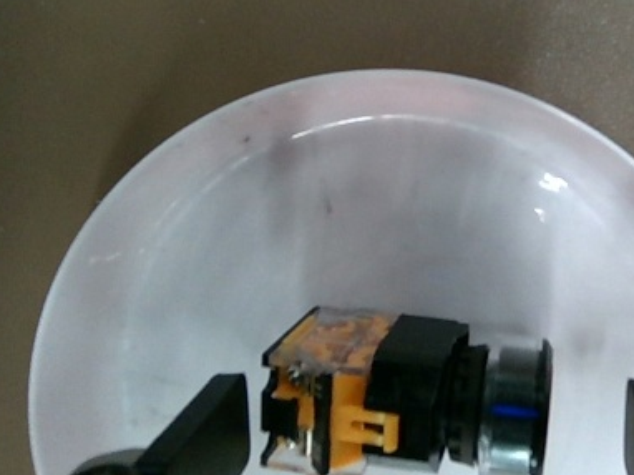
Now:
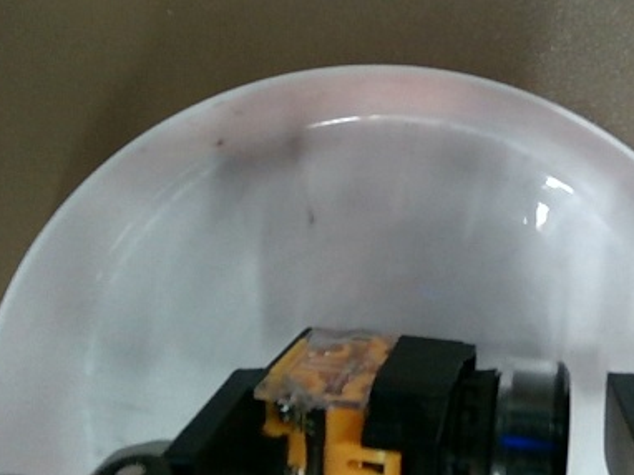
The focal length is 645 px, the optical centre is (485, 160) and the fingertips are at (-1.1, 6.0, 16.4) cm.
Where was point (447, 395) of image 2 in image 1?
[442, 366]
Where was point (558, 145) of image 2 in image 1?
[554, 143]
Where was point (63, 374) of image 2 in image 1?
[104, 351]
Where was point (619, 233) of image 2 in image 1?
[609, 223]
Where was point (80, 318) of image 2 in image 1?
[119, 300]
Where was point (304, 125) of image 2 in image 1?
[322, 124]
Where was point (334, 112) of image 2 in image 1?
[349, 112]
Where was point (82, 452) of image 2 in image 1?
[119, 421]
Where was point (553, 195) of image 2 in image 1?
[549, 188]
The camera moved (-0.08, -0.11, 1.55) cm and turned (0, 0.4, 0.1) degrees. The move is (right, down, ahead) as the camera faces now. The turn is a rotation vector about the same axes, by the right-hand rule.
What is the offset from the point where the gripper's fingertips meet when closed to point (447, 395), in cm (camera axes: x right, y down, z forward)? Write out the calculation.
Match in image 1: (442, 366)
Lens distortion: small
Without the rotation = (442, 366) rotated by (0, -0.4, -0.1) degrees = (438, 366)
Parallax in y = 366 - 395 = -29 px
Pixels from centre = 366 - 160 = 206 px
Depth = (focal length · move down - pixels from centre · move ahead) / parallax = (645 · (-0.11) - 206 · 1.55) / (-29) = (-70.95 - 319.3) / (-29) = -390.25 / (-29) = 13.5 cm
Right of the camera = (x - centre x) · depth / focal length = (447 - 485) · 13.5 / 645 = -0.8 cm
Down from the camera = (y - centre y) · depth / focal length = (395 - 160) · 13.5 / 645 = 4.9 cm
From the fingertips = (right, down, depth) - fingertips = (-0.8, 4.9, 13.5) - (-1.1, 6.0, 16.4) = (0.3, -1.1, -2.9) cm
Between the fingers? maybe
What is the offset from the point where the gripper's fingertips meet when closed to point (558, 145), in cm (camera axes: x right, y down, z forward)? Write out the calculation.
Match in image 1: (554, 143)
Lens distortion: small, but the shift is too small to rely on once the turn is undone
Depth by eye ≈ 15.0 cm
Right of the camera = (x - centre x) · depth / focal length = (558 - 485) · 15.0 / 645 = 1.7 cm
Down from the camera = (y - centre y) · depth / focal length = (145 - 160) · 15.0 / 645 = -0.3 cm
From the fingertips = (right, down, depth) - fingertips = (1.7, -0.3, 15.0) - (-1.1, 6.0, 16.4) = (2.8, -6.3, -1.4) cm
Between the fingers? no
